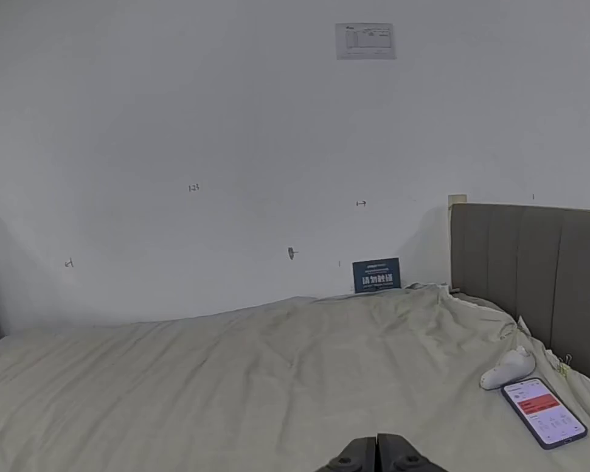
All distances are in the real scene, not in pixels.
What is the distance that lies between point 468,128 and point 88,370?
59.37 inches

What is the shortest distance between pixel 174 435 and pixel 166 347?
45.8 cm

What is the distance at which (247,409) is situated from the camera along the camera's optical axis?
0.57 meters

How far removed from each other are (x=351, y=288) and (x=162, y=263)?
0.74 m

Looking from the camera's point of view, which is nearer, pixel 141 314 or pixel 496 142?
pixel 496 142

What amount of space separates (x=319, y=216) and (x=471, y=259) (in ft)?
1.83

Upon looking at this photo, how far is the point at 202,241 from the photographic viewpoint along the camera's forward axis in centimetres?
129.4

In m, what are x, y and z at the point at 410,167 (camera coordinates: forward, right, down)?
(1.226, 0.418, -0.263)

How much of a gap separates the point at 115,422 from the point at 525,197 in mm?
1536

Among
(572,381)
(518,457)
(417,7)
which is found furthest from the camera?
(417,7)

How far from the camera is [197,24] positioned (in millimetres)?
1223

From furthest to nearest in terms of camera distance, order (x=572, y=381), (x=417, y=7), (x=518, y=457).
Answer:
(x=417, y=7) → (x=572, y=381) → (x=518, y=457)

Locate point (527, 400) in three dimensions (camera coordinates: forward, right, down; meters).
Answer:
(0.410, 0.356, 0.255)

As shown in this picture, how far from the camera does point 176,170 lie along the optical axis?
1.28 meters

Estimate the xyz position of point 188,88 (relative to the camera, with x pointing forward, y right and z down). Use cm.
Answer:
(124.9, -42.8, -56.4)

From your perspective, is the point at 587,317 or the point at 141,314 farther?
the point at 141,314

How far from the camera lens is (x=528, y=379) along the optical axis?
463 millimetres

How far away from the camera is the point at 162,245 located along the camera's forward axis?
1304 mm

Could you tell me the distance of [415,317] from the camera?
86.2 cm

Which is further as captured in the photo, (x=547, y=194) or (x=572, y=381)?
(x=547, y=194)

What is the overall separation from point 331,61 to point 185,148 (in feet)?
2.03

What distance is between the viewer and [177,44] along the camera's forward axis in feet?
4.05

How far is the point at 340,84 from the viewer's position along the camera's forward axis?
1216 millimetres
